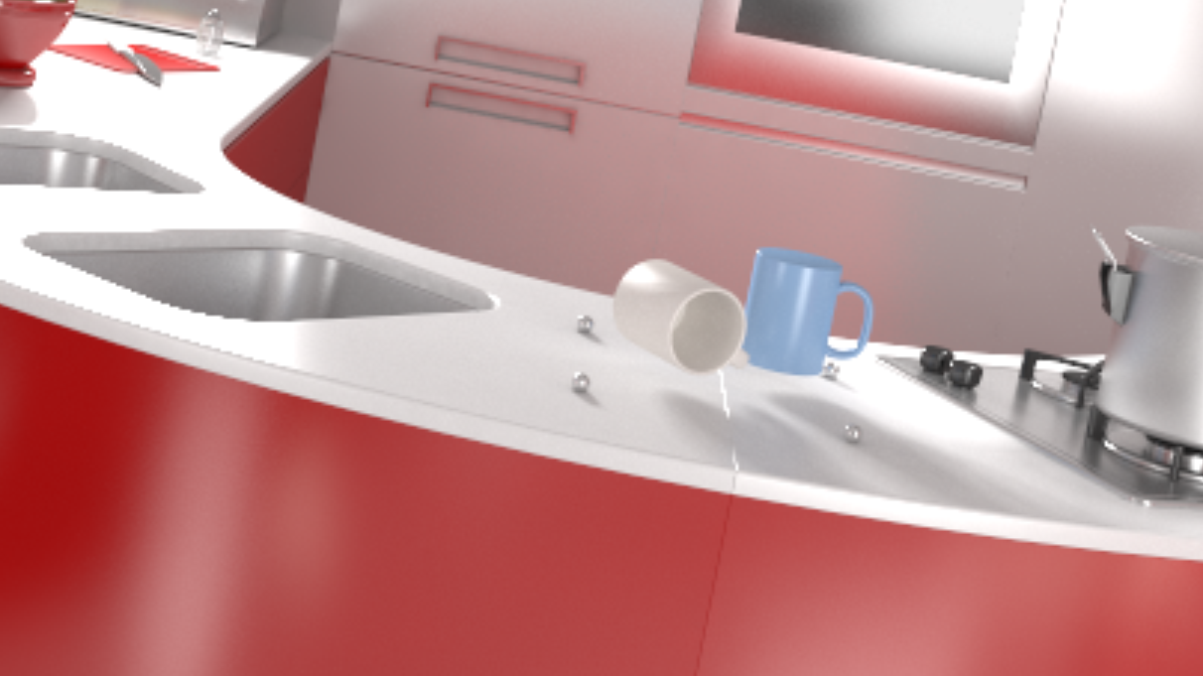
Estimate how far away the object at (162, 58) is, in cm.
376.8
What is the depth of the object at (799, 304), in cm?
242.1
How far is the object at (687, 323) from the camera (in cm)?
234.2
